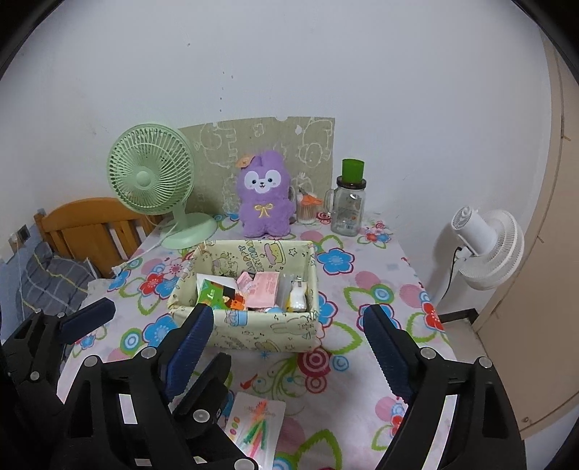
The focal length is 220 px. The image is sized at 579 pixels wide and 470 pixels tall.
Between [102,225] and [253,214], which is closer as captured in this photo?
[253,214]

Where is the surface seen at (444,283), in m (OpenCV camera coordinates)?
(0.568, 0.132, 0.660)

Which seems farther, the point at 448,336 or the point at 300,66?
the point at 448,336

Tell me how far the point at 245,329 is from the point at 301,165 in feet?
1.57

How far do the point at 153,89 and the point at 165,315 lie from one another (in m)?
0.61

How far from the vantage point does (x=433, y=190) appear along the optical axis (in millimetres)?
614

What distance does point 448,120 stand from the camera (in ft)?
1.54

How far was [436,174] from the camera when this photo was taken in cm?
58.2

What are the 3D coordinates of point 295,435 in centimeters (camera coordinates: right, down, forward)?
(0.9, 23.4, 20.4)

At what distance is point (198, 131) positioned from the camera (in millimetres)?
532

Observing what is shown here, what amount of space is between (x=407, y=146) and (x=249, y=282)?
0.58m

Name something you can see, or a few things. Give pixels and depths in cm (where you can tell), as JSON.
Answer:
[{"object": "white fan", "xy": [485, 246]}, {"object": "purple plush rabbit", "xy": [266, 198], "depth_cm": 52.9}, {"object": "pale yellow cartoon-print fabric box", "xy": [260, 331], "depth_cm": 26.8}, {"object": "small cup", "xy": [307, 208], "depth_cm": 58.4}]

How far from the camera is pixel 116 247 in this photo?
0.76 meters

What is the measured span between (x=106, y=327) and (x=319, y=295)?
17.39 inches

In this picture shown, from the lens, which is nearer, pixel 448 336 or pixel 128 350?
pixel 128 350

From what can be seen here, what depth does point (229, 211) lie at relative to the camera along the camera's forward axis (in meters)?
0.68

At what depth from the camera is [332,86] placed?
0.46m

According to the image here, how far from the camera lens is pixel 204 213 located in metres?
0.69
